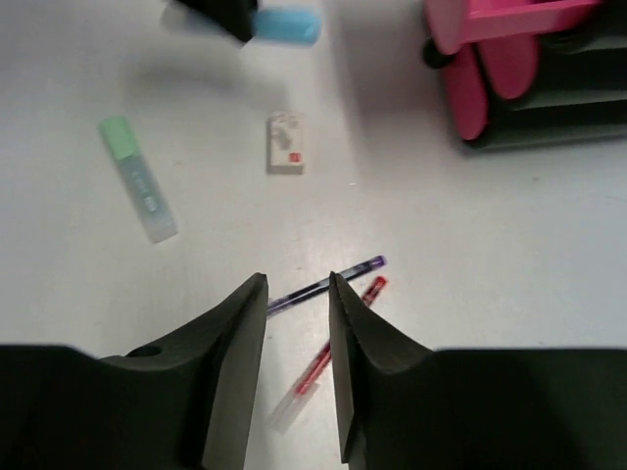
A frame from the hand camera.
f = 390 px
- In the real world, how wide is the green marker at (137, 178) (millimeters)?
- 24 mm
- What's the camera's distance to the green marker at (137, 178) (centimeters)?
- 31.7 cm
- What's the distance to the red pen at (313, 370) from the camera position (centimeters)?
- 29.1 cm
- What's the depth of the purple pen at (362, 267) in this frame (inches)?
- 12.5 in
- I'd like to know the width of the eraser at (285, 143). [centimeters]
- 3.1 cm
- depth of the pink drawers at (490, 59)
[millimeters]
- 301 mm
